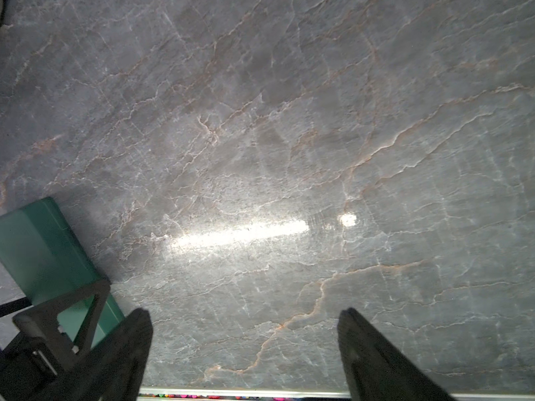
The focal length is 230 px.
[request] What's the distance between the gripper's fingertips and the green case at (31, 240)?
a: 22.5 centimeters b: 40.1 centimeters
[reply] a
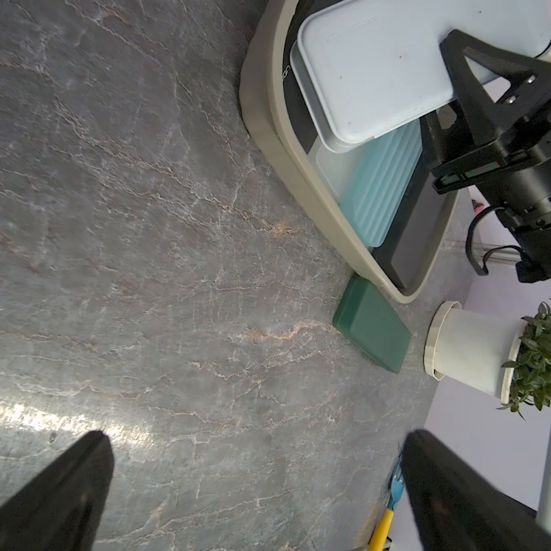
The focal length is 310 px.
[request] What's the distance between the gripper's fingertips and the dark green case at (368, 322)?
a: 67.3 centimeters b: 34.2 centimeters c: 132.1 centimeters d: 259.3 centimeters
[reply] b
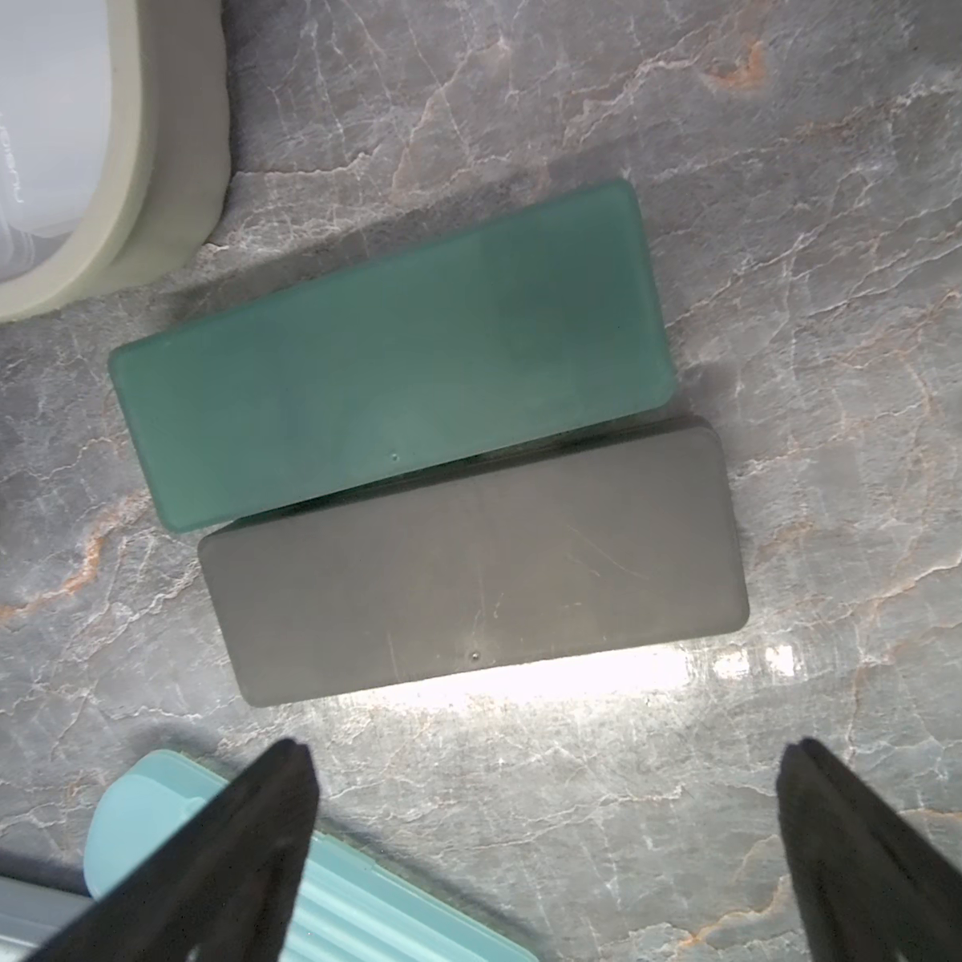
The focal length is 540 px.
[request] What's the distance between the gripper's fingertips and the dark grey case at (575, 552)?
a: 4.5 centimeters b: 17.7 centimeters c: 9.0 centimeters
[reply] c
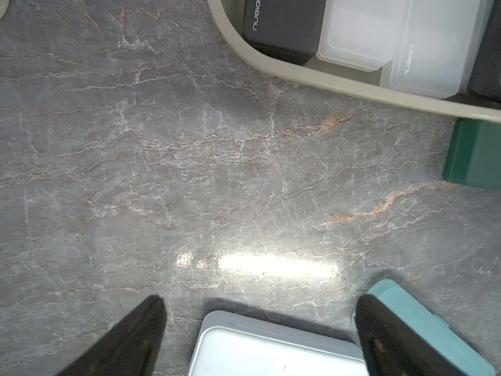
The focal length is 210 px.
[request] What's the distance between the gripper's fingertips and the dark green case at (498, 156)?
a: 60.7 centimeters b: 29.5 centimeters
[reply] b
